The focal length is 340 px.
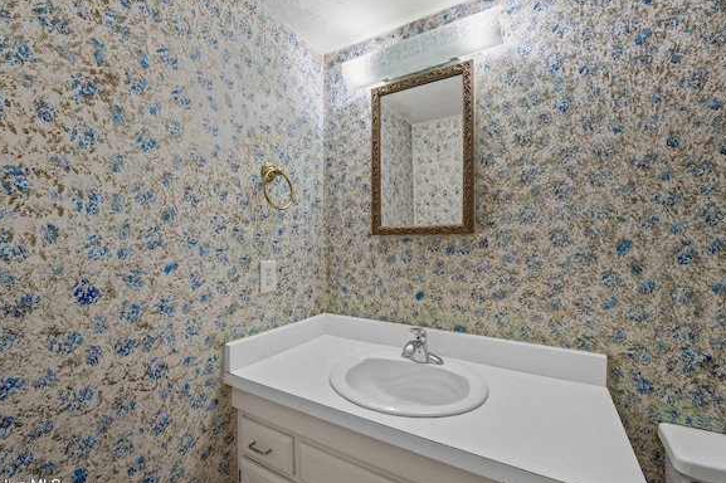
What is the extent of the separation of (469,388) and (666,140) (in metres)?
0.93

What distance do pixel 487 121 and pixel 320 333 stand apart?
1.16m

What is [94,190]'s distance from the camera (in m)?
0.84

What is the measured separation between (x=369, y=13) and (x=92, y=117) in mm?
1094

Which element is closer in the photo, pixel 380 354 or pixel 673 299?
pixel 673 299

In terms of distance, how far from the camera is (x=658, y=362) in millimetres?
1028

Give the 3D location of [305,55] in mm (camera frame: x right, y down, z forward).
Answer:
(-273, -866, 1557)

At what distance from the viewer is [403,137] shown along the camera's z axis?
4.66 ft

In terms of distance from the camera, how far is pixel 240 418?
1.15 metres

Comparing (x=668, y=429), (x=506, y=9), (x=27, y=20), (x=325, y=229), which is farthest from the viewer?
(x=325, y=229)

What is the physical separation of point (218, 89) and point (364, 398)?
112 cm

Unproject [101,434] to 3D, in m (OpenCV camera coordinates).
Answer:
(-0.68, 0.50, 0.85)

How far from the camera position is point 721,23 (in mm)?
973

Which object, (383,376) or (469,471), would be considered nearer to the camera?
(469,471)

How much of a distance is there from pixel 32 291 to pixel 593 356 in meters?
1.54

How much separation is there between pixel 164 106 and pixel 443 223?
3.41 feet

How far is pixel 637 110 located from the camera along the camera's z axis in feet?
3.46

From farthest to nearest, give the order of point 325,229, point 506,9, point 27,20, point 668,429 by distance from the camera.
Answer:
point 325,229 → point 506,9 → point 668,429 → point 27,20

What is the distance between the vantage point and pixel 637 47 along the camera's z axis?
1057mm

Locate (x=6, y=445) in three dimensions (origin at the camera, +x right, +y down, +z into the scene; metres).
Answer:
(-0.77, 0.44, 0.69)

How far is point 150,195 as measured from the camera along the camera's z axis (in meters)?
0.97

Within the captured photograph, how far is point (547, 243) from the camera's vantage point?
3.85ft

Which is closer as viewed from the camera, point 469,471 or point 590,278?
point 469,471
